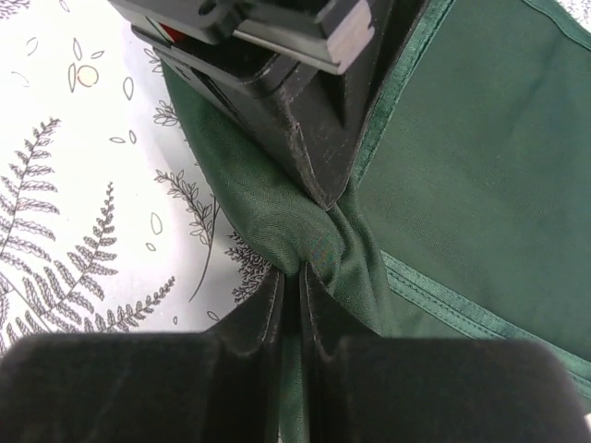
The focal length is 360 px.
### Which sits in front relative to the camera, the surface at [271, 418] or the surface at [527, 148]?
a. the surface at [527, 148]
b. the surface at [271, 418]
b

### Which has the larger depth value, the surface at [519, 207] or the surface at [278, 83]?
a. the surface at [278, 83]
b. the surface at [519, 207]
b

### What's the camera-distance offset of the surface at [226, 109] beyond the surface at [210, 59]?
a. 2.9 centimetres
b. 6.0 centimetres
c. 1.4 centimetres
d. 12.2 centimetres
a

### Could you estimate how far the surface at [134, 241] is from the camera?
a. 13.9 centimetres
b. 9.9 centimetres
a

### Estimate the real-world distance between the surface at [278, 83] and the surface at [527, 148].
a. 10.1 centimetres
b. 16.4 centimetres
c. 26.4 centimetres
b

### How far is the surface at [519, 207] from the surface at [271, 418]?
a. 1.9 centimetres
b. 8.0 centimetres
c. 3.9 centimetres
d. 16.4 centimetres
d

